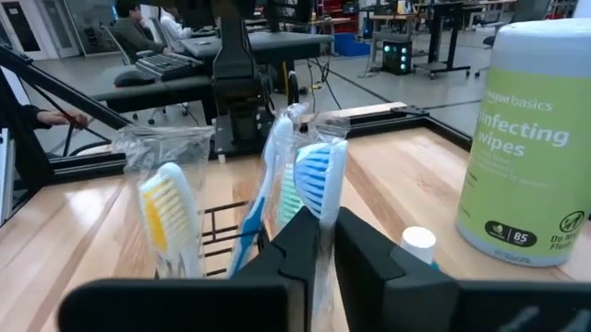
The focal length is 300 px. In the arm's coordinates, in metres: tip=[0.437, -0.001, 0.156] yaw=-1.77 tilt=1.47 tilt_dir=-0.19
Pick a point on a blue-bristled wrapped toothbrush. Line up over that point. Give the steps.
Blue-bristled wrapped toothbrush: at (319, 180)
Where the gripper would land: (324, 217)
Error right in the picture ≈ -0.002 m
Error up in the picture ≈ -0.005 m, ignoring height (the point only appears above the landing spot because of the viewpoint)
Picture right, in the arm's axes = (cos(yaw), sin(yaw)) = (cos(-1.77), sin(-1.77)) = (-0.198, -0.980)
Picture up, in the arm's axes = (-sin(yaw), cos(yaw)) = (0.980, -0.198)
Move = error right × picture right + error up × picture up = -0.002 × (-0.198, -0.980) + (-0.005) × (0.980, -0.198) = (-0.005, 0.003) m
New position = tip + move = (0.437, -0.001) + (-0.005, 0.003) = (0.432, 0.002) m
Distance to move = √((-0.005)² + 0.003²) = 0.006 m
Lined up before moving (within 0.02 m)? 0.006 < 0.02, so yes
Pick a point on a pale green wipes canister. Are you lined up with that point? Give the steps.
Pale green wipes canister: at (526, 138)
Where the gripper would land: (324, 217)
Error right in the picture ≈ 0.176 m
Error up in the picture ≈ 0.139 m
Picture right, in the arm's axes = (cos(yaw), sin(yaw)) = (cos(-1.77), sin(-1.77)) = (-0.198, -0.980)
Picture up, in the arm's axes = (-sin(yaw), cos(yaw)) = (0.980, -0.198)
Move = error right × picture right + error up × picture up = 0.176 × (-0.198, -0.980) + 0.139 × (0.980, -0.198) = (0.101, -0.200) m
New position = tip + move = (0.437, -0.001) + (0.101, -0.200) = (0.538, -0.201) m
Distance to move = √(0.101² + (-0.200)²) = 0.224 m
Lined up (within 0.02 m)? 0.224 ≥ 0.02, so no
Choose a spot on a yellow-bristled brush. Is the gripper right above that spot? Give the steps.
Yellow-bristled brush: at (171, 217)
Where the gripper would land: (324, 217)
Error right in the picture ≈ -0.052 m
Error up in the picture ≈ -0.007 m
Picture right, in the arm's axes = (cos(yaw), sin(yaw)) = (cos(-1.77), sin(-1.77)) = (-0.198, -0.980)
Picture up, in the arm's axes = (-sin(yaw), cos(yaw)) = (0.980, -0.198)
Move = error right × picture right + error up × picture up = -0.052 × (-0.198, -0.980) + (-0.007) × (0.980, -0.198) = (0.003, 0.052) m
New position = tip + move = (0.437, -0.001) + (0.003, 0.052) = (0.440, 0.051) m
Distance to move = √(0.003² + 0.052²) = 0.052 m
Lined up (within 0.02 m)? 0.052 ≥ 0.02, so no
